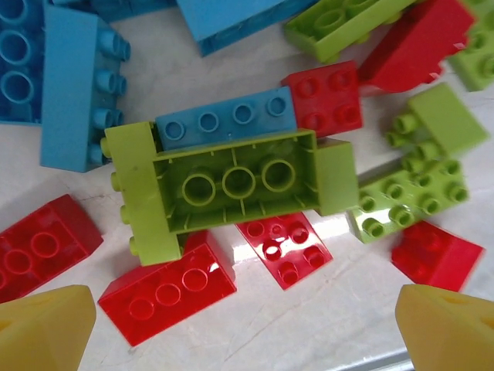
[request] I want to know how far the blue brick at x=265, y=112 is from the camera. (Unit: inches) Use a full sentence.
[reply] The range from the camera to the blue brick at x=265, y=112 is 6 inches.
